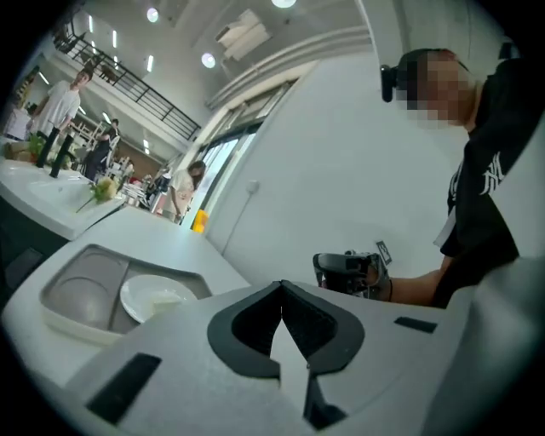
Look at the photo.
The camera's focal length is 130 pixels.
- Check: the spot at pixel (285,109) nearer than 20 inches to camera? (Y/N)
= N
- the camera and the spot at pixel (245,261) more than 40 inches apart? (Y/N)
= N
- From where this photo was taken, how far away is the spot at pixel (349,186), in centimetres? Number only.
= 57.7
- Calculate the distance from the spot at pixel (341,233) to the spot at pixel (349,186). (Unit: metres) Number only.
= 0.242
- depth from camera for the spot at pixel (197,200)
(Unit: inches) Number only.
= 82.2
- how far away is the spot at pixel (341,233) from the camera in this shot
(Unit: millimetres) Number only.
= 526
